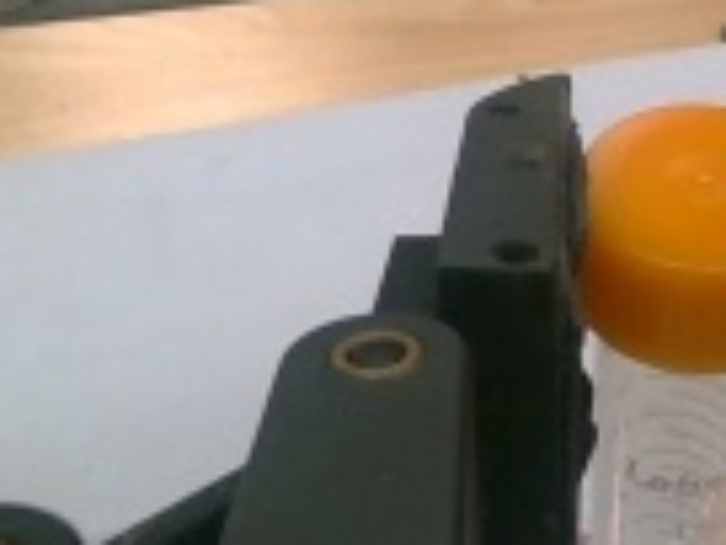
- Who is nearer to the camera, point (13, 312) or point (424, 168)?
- Point (13, 312).
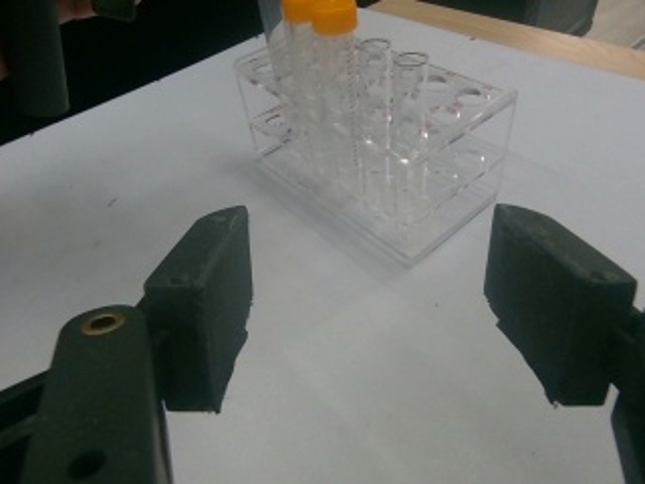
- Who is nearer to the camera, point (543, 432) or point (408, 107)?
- Point (543, 432).
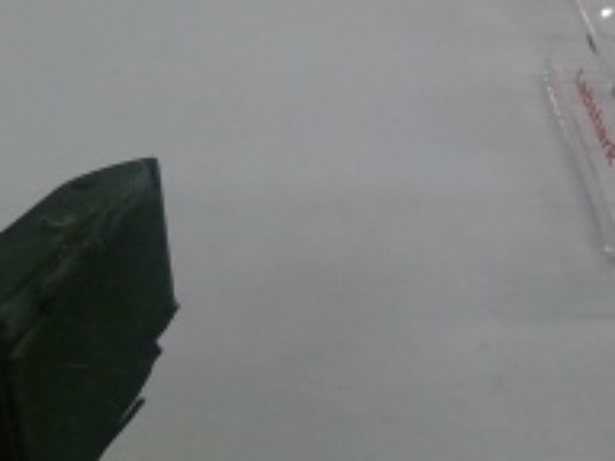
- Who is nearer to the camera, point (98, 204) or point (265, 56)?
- Point (98, 204).
